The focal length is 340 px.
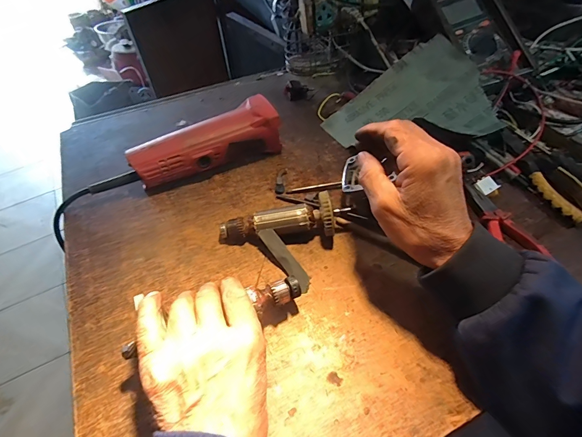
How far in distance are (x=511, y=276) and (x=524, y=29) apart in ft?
2.17

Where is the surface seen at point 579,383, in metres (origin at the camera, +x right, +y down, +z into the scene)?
(0.202, 0.116, 0.235)

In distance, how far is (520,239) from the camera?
0.38m

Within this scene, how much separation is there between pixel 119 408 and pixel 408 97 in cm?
52.9

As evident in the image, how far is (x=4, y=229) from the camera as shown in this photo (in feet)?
4.73

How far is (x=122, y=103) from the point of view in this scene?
1924mm

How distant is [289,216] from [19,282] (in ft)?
4.75

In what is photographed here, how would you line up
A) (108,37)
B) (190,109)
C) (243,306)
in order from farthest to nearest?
(108,37)
(190,109)
(243,306)

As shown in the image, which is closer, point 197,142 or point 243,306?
point 243,306

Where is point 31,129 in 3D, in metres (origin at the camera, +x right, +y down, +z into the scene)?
(-1.594, -0.548, 2.066)

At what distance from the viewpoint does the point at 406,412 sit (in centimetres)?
27.7

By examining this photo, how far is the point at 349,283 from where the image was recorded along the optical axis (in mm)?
357

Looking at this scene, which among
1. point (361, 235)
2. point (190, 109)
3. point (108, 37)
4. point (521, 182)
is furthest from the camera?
point (108, 37)

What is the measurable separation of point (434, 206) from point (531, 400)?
6.33 inches

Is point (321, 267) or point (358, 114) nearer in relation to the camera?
point (321, 267)

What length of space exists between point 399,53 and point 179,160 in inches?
17.57

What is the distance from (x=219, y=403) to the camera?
0.726ft

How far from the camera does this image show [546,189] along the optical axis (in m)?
0.42

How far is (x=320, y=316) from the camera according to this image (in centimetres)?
33.3

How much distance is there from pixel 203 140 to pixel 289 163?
12.2cm

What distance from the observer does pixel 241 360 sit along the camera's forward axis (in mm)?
234

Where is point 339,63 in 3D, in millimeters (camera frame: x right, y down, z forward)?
(93, -299, 648)

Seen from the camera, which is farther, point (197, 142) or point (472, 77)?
point (472, 77)
